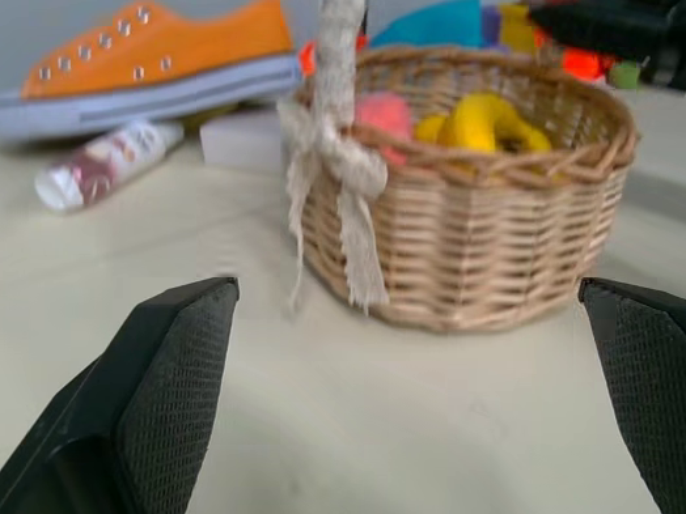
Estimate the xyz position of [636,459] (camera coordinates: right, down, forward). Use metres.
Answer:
(0.048, 0.033, 0.081)

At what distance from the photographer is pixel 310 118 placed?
9.42 inches

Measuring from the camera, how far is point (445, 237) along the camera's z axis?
23.8 centimetres

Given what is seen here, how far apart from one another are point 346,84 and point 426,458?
163 millimetres

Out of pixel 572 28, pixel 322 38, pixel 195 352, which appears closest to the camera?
pixel 195 352

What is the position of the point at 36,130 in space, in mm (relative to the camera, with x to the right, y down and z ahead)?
(-245, -102, 418)

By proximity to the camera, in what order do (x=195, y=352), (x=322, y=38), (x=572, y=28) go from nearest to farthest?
(x=195, y=352)
(x=322, y=38)
(x=572, y=28)

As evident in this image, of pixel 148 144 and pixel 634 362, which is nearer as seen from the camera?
pixel 634 362

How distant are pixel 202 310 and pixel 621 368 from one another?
72 mm

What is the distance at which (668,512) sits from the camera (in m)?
0.07

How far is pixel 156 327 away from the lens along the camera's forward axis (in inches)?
2.87

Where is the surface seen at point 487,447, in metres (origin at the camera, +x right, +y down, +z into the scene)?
(0.060, 0.080, 0.211)

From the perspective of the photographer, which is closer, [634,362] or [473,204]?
[634,362]

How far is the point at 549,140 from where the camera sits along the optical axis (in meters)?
0.35

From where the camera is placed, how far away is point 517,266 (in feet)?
0.82

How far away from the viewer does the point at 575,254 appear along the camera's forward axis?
10.47 inches

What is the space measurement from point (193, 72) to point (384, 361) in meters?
0.30

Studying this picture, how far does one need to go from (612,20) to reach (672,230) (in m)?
0.17

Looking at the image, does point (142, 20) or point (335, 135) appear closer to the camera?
point (335, 135)

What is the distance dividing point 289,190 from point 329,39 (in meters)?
0.08

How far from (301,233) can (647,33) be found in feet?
0.70

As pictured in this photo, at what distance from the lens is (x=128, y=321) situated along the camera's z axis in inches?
2.95

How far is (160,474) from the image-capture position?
0.07 meters
